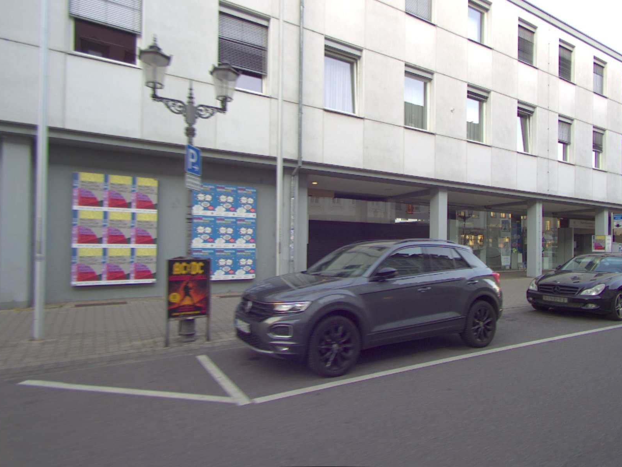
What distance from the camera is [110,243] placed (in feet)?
30.8

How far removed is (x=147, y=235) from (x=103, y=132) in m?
2.48

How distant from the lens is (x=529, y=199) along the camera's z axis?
1751 centimetres

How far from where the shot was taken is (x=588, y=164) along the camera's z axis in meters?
19.0

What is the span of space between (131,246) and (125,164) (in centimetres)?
197

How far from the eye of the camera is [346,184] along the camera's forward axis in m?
14.5

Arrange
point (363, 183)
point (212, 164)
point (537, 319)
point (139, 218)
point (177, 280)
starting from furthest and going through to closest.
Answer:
point (363, 183)
point (212, 164)
point (139, 218)
point (537, 319)
point (177, 280)

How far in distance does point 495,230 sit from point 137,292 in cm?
2112

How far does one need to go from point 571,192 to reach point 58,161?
20.6 m

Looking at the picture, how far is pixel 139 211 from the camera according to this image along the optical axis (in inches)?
381

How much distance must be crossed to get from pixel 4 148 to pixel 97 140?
1.69 meters

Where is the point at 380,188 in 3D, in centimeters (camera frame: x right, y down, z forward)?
(282, -175, 1537)

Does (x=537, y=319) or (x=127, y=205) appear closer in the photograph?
(x=537, y=319)

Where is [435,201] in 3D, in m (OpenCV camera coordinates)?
(4.73, -1.16, 14.33)

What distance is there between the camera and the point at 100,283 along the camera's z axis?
9393 millimetres

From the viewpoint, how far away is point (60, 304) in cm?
836

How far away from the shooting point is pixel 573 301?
7.91m

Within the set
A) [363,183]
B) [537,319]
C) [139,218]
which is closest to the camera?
[537,319]

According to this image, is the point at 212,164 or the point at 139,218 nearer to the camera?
the point at 139,218

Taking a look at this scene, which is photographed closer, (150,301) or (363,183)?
(150,301)

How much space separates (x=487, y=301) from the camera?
579 centimetres

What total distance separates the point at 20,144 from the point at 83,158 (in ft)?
3.90

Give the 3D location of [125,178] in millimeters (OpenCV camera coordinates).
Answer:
(-4486, -1281, 9508)
